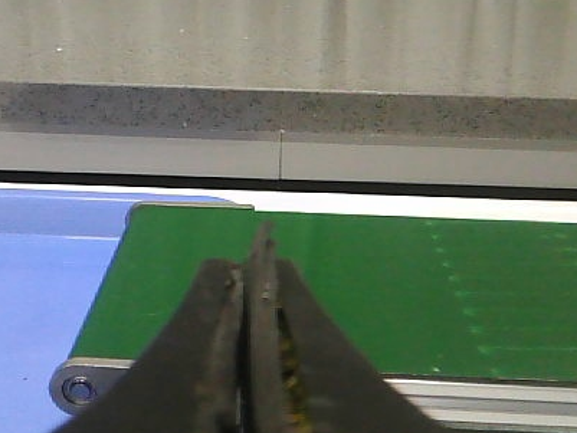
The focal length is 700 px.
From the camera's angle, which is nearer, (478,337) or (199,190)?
(478,337)

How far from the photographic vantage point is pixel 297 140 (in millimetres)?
621

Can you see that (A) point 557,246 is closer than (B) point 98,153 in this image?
Yes

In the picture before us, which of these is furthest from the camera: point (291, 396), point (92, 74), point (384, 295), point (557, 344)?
point (92, 74)

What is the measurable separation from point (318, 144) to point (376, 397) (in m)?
0.552

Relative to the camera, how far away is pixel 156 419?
0.236ft

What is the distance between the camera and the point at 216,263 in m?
0.116

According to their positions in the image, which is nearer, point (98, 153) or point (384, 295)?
point (384, 295)

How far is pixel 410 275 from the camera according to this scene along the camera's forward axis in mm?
389

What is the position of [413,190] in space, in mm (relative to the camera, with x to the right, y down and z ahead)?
(114, -24, 651)

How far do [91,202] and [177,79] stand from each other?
5.63 inches

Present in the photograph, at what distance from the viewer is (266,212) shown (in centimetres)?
44.7

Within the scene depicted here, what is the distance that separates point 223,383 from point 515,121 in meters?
0.575

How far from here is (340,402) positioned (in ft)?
0.252

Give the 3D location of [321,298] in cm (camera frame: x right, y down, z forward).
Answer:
(1.6, 4.1, 36.5)

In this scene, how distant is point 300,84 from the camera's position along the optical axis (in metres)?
0.608

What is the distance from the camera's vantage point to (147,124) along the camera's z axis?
0.603 m

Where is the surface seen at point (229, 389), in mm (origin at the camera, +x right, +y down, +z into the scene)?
(-7, 20, 84)

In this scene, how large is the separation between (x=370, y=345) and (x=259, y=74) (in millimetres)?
357

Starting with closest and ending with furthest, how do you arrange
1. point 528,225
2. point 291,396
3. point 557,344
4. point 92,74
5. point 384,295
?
1. point 291,396
2. point 557,344
3. point 384,295
4. point 528,225
5. point 92,74

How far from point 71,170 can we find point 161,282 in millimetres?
300

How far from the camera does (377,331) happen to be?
0.343 meters
